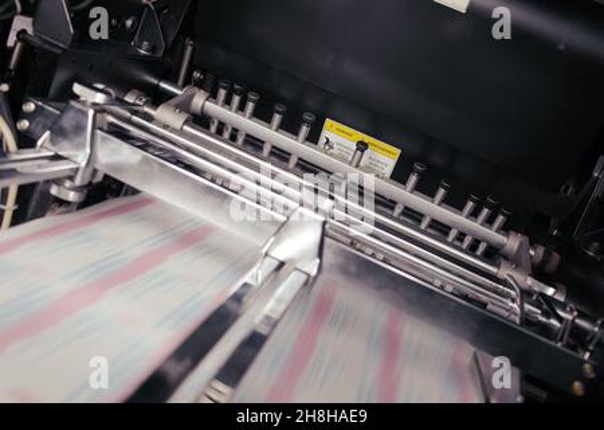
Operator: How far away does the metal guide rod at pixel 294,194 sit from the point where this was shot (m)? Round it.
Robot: 0.72 meters
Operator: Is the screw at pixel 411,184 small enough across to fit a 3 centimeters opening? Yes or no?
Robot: yes
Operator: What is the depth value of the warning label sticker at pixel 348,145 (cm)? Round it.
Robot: 92 centimeters
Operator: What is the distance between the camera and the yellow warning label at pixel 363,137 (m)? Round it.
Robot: 0.91 meters
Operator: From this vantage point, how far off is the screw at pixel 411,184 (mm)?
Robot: 830 millimeters
